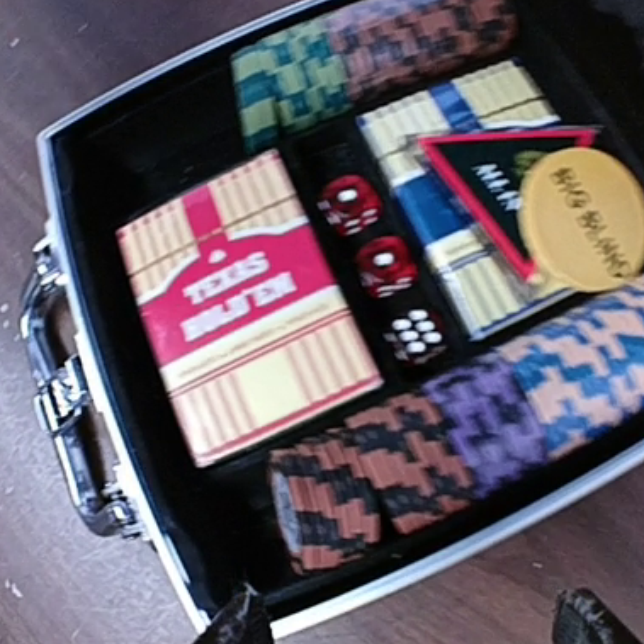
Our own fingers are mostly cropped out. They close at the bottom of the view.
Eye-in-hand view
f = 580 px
**Question:** For alignment with the chrome handle near column 63, row 398, what lateral step should the arm take? Tell me briefly.
**Answer:** That's 12.2 centimetres to the left.

**Question:** Relative to my fingertips, how far to the side is the yellow BIG BLIND disc near column 585, row 216? Tell me briefly.
**Answer:** About 5.4 centimetres to the right.

**Question:** how much further forward from the jaw tips to the yellow BIG BLIND disc near column 585, row 216
Tell me briefly.
**Answer:** About 11.0 centimetres, forward only.

**Question:** What depth would a depth sensor at the camera report for the chrome handle near column 63, row 398? Tell me briefly.
**Answer:** It's 17.6 centimetres away.

**Question:** on the wrist cam picture how far up or down is the yellow BIG BLIND disc near column 585, row 216 from where the fingers aim
Tell me briefly.
**Answer:** Estimate: 4.5 centimetres up.

